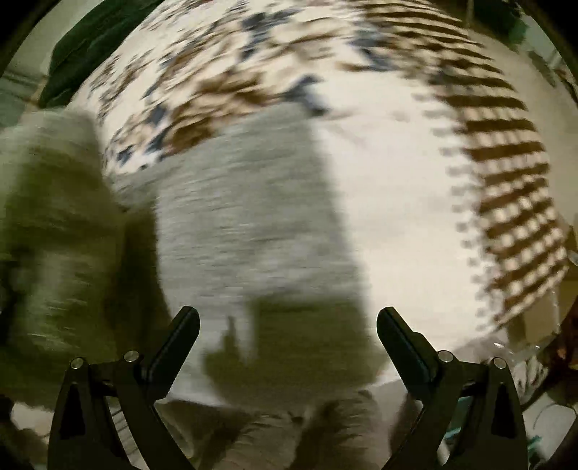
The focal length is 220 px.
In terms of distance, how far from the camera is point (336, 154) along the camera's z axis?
7.48 inches

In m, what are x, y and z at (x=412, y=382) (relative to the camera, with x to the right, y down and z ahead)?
(0.049, 0.054, 0.064)

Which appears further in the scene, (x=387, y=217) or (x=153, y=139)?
(x=153, y=139)

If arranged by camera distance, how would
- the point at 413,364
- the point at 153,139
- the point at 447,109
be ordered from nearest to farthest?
the point at 413,364
the point at 447,109
the point at 153,139

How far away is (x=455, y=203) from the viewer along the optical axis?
16.4 cm

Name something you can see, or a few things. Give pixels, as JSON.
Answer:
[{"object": "pants", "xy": [246, 203]}, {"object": "dark green cloth", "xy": [83, 40]}]

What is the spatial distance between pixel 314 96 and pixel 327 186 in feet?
0.335

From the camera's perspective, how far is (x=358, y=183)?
186 mm

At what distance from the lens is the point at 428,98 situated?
16.3 cm

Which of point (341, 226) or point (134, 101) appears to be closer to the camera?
point (341, 226)

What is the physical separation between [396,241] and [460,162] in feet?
0.359

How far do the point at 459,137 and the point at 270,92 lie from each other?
210 mm

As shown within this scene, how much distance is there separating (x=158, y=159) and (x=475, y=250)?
382 millimetres

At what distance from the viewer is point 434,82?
160 millimetres

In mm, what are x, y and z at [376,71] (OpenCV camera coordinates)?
(99, -191, 175)

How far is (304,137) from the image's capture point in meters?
0.196

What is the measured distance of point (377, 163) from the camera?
0.591 feet

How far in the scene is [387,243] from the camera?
18.1 centimetres
